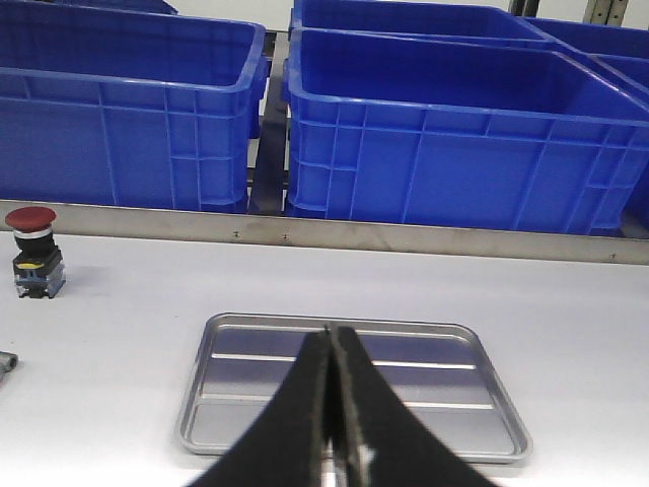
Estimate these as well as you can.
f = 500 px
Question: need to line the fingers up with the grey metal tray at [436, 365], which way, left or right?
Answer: Right

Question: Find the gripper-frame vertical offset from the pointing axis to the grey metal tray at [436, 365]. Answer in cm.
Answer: 17.8 cm down

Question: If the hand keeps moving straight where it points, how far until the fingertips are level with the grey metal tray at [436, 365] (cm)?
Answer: About 25.2 cm

